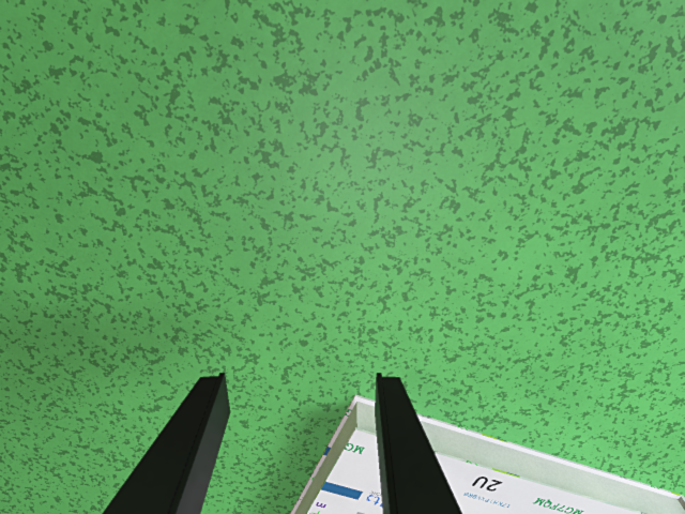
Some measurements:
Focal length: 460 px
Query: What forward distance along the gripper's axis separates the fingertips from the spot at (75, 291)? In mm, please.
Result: 49 mm
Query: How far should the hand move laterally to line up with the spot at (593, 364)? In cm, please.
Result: right: 10.1 cm
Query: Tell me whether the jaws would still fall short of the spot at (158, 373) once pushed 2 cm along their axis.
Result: yes
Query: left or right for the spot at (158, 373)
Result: left
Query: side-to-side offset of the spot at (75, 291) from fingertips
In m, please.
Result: left: 0.081 m
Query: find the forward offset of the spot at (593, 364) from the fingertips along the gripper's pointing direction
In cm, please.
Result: 4.6 cm
